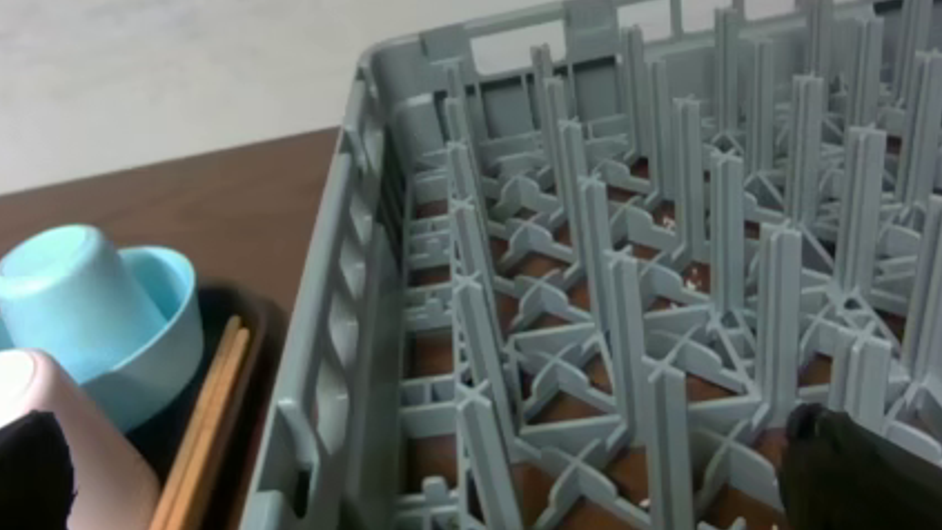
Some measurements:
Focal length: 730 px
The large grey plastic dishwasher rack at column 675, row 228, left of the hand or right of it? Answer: From what I can see, right.
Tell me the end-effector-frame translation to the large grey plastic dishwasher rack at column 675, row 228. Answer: The gripper should go 139 millimeters to the right, 96 millimeters down and 273 millimeters forward.
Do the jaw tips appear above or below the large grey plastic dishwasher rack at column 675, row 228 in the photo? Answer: In the photo, the jaw tips are below the large grey plastic dishwasher rack at column 675, row 228.
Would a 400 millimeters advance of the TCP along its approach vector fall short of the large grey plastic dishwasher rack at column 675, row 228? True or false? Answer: false
